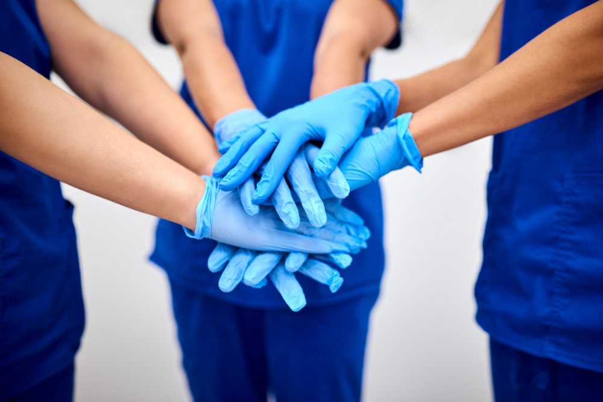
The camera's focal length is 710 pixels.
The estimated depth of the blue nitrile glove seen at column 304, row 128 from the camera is 73.3 cm.
